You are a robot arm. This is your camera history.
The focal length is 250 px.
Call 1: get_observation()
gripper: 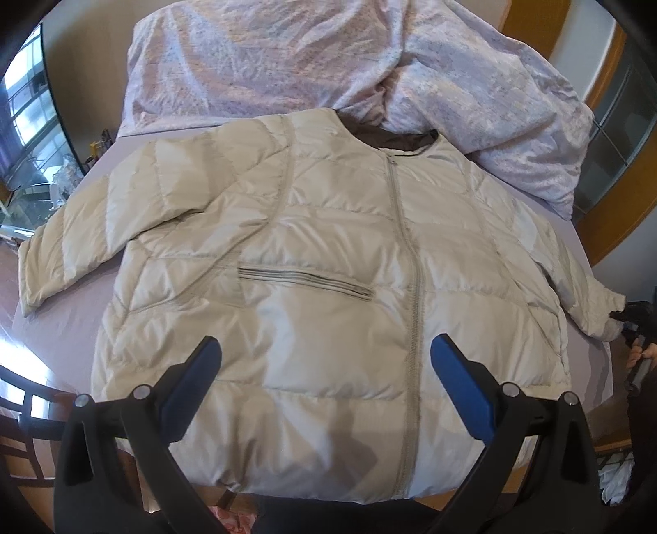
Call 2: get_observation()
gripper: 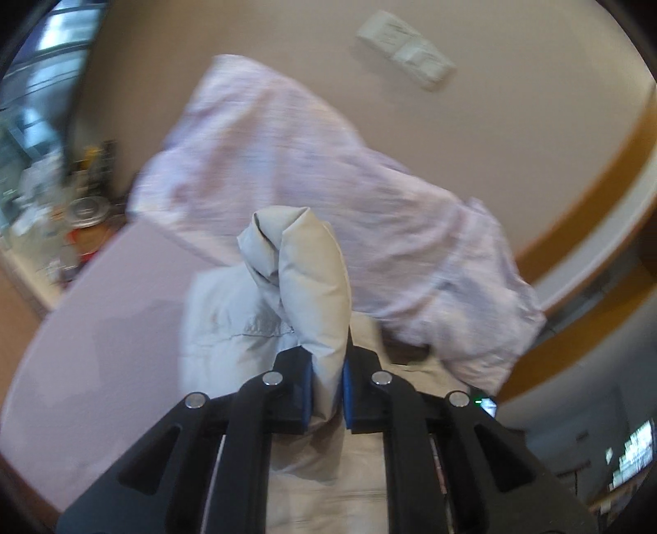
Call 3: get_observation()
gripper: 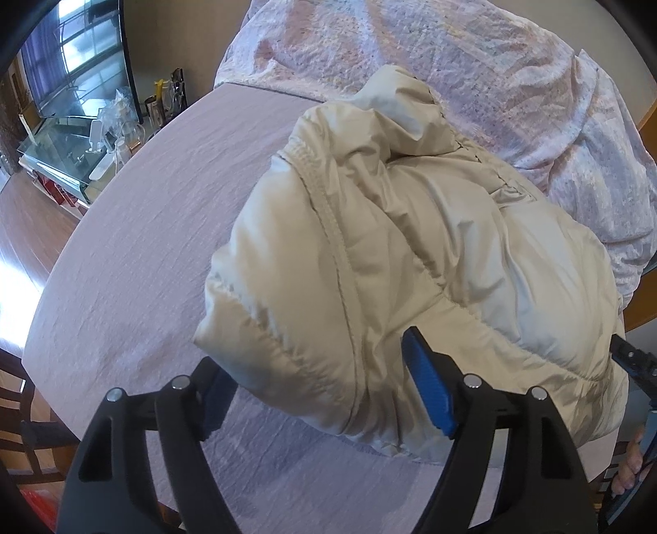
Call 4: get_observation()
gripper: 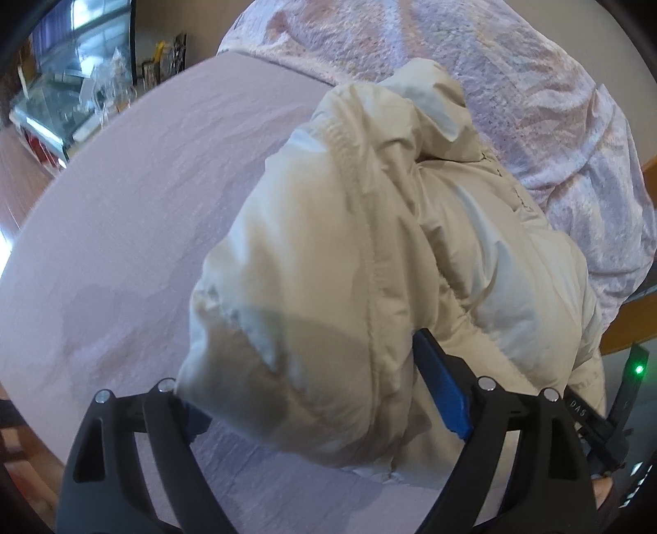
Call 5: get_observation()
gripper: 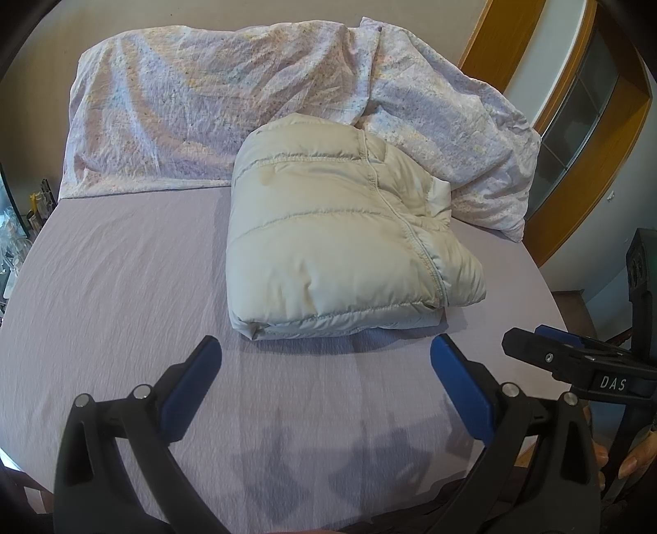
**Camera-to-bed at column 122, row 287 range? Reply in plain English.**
The camera is separated from the bed at column 122, row 287 by 23 centimetres.

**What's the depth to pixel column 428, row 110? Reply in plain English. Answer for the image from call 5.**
The distance from the camera to pixel column 428, row 110 is 39 centimetres.

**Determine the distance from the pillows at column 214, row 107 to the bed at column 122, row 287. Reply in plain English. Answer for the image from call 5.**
The pillows at column 214, row 107 and the bed at column 122, row 287 are 29 centimetres apart.

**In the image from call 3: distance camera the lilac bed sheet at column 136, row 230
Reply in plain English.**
From the lens, the lilac bed sheet at column 136, row 230 is about 17 centimetres away.

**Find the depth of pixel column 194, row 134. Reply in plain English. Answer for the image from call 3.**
Pixel column 194, row 134 sits 23 centimetres from the camera.

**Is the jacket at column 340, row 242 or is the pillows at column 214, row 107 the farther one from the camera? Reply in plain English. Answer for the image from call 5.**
Of the jacket at column 340, row 242 and the pillows at column 214, row 107, the camera is farther from the pillows.

